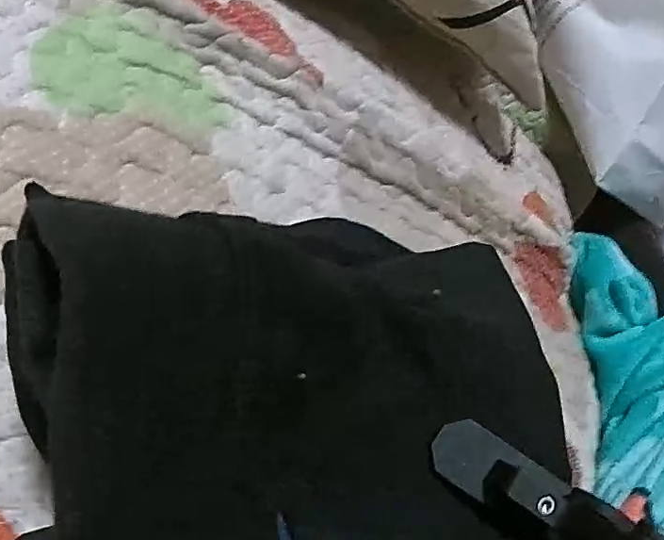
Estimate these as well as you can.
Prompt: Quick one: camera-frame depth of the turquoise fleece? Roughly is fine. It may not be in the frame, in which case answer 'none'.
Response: 18 inches

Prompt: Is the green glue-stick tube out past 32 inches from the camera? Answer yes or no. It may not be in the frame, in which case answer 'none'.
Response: none

